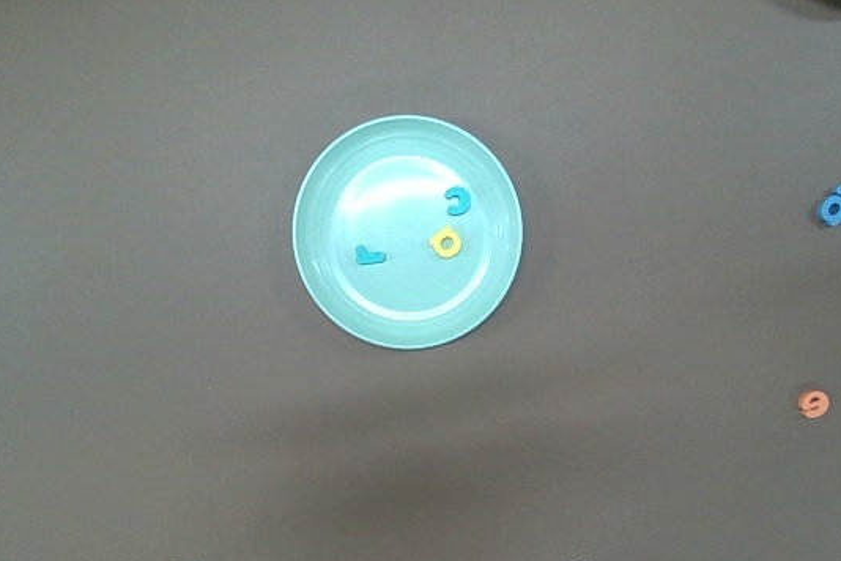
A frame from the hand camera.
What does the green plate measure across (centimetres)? It measures about 19.7 cm.
